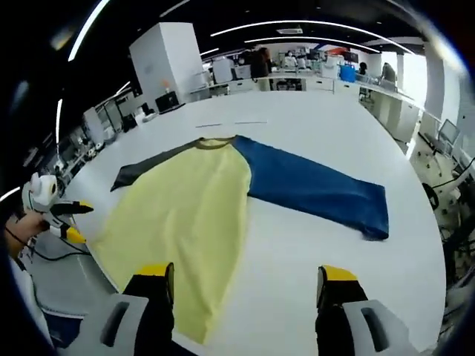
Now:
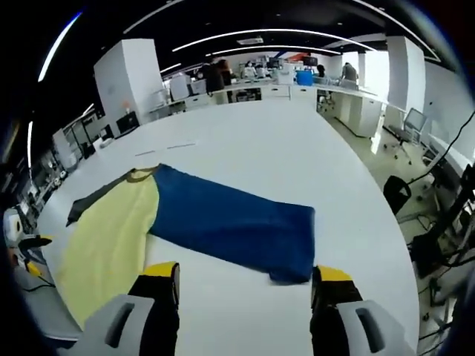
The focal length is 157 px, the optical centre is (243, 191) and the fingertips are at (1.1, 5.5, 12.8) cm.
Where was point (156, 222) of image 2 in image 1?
[252, 185]
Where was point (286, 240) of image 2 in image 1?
[369, 208]
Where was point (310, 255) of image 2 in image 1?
[386, 221]
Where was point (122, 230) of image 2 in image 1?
[205, 192]
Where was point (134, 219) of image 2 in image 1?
[223, 181]
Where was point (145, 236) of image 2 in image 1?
[245, 196]
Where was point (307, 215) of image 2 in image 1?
[381, 192]
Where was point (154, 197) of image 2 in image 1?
[242, 163]
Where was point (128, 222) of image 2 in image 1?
[214, 184]
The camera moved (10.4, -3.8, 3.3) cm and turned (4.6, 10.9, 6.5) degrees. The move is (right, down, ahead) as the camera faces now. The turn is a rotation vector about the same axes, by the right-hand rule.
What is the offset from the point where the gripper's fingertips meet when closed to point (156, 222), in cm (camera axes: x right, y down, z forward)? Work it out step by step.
Match in image 1: (252, 185)
Lens distortion: too large to triangulate
Estimated depth ~ 23.0 cm
Right of the camera ~ -14.5 cm
Down from the camera ~ 5.1 cm
Offset = (right, down, depth) - fingertips = (-14.5, 5.1, 23.0) - (1.1, 5.5, 12.8) = (-15.6, -0.4, 10.2) cm
Between the fingers? no
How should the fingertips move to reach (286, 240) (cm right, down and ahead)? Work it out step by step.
Match in image 1: (369, 208)
Lens distortion: too large to triangulate
Estimated depth ~ 17.8 cm
Right of the camera ~ 5.2 cm
Down from the camera ~ 5.9 cm
Offset = (right, down, depth) - fingertips = (5.2, 5.9, 17.8) - (1.1, 5.5, 12.8) = (4.1, 0.4, 5.0) cm
Between the fingers? no
